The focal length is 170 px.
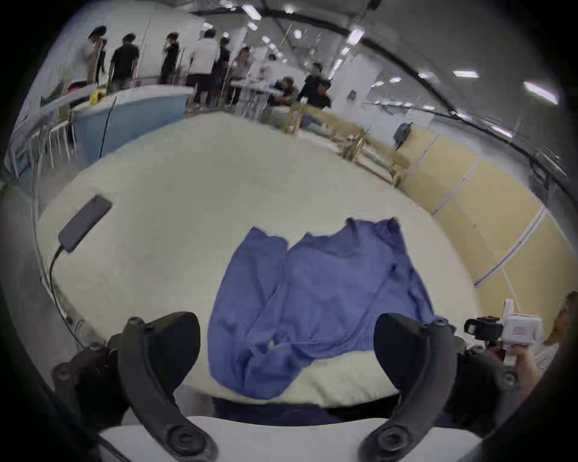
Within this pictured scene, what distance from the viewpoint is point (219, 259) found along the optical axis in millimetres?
275

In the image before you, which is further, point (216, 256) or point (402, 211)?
point (402, 211)

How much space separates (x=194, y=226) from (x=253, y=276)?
152 millimetres

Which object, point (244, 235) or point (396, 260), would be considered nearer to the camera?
point (244, 235)

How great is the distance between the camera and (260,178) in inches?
19.83

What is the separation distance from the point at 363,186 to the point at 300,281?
74.5 centimetres

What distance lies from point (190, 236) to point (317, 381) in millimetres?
321

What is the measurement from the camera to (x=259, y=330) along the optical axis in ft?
0.716

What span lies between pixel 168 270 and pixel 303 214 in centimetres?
34.2

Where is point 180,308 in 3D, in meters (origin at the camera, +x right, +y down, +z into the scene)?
(-0.154, 0.108, 0.196)

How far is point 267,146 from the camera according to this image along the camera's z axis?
0.747 metres

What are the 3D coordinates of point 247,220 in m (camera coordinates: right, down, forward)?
(-0.089, -0.025, 0.362)

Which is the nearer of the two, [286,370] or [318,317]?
[286,370]

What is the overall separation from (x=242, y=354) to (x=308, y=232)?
297 mm

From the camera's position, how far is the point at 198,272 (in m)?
0.245

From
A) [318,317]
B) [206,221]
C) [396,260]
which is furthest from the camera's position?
[396,260]

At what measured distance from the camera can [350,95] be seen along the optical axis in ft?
15.213

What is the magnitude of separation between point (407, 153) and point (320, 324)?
323.1 centimetres

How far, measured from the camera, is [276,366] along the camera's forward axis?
0.191m

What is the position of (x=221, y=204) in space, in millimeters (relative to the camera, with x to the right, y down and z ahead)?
(-155, -63, 367)

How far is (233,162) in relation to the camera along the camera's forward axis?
0.516 metres

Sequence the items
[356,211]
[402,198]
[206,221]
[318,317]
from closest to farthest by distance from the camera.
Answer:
[318,317], [206,221], [356,211], [402,198]

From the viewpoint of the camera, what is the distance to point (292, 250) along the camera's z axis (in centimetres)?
34.9
